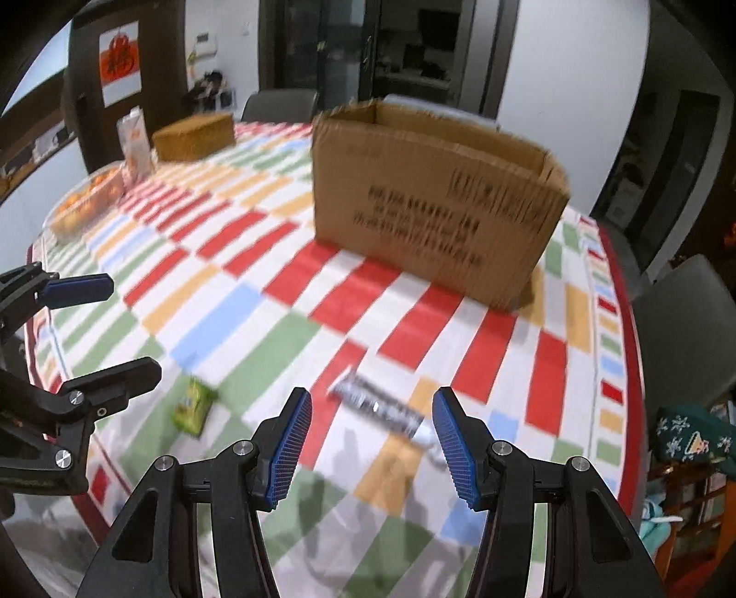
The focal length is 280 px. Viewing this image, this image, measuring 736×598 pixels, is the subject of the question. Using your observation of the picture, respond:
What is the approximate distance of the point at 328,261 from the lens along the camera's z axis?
307mm

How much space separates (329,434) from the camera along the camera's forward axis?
0.194 meters

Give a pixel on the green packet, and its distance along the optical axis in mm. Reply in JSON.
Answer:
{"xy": [193, 405], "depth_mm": 182}

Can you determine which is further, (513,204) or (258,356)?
(258,356)

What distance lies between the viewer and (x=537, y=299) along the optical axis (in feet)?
0.977

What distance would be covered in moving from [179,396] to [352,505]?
0.166 metres

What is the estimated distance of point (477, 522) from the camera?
15.5cm

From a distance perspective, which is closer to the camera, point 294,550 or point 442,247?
point 294,550

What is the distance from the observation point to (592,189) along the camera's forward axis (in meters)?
0.931

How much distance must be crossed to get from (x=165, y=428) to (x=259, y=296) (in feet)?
0.517

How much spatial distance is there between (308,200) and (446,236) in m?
0.242

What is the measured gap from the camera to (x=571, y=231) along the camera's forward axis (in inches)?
16.71

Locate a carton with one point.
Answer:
[133, 143]

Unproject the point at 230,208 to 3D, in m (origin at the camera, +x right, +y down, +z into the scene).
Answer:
(-0.218, -0.167, 0.375)

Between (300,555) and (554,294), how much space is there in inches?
14.88

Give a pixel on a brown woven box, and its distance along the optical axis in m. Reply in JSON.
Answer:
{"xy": [196, 135], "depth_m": 0.477}

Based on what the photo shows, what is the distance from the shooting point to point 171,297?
0.856 feet

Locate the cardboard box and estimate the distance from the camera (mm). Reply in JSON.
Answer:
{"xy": [432, 202], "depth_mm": 221}

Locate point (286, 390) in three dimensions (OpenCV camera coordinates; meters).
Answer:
(-0.067, 0.058, 0.212)

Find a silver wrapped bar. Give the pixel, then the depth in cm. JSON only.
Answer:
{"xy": [381, 409], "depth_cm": 19.5}

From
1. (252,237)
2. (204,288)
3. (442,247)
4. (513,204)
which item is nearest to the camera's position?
(513,204)

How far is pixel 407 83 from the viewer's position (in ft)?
8.068
